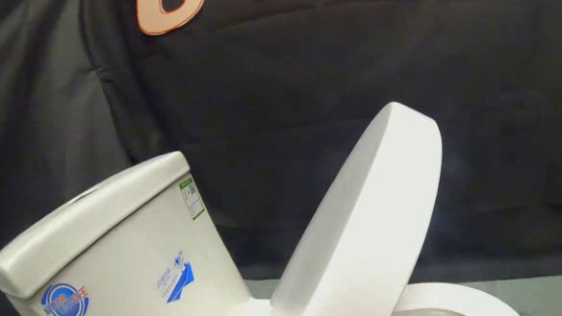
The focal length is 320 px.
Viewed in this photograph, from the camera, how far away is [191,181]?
0.572 meters

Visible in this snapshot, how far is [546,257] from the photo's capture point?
90.1cm

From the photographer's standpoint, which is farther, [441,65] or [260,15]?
[260,15]

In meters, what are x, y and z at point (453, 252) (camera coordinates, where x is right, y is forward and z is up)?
(0.661, 1.032, -0.409)

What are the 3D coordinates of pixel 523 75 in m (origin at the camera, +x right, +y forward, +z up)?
(0.717, 0.756, 0.353)

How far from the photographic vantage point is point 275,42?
955 mm

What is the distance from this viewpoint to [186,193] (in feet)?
1.764

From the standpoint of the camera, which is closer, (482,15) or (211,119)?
(482,15)

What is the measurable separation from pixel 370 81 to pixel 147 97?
32.55 inches

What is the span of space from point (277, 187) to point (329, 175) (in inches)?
7.80

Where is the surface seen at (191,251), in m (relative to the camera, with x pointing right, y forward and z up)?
(-0.154, 0.486, -0.164)

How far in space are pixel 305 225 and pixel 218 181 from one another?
1.257 feet

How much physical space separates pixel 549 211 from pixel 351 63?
3.144 ft

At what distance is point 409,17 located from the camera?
0.816m

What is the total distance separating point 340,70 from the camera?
929 millimetres

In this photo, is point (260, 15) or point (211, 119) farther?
point (211, 119)

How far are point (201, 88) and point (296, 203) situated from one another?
58.7 cm

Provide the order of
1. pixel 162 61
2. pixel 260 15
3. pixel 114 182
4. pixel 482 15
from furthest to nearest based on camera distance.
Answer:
1. pixel 162 61
2. pixel 260 15
3. pixel 482 15
4. pixel 114 182

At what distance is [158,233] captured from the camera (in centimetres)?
42.2

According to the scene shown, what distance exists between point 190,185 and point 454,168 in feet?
2.690

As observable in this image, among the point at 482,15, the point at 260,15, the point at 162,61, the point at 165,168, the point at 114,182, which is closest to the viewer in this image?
the point at 114,182

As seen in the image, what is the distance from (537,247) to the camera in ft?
3.004

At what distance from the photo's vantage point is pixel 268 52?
97.2cm
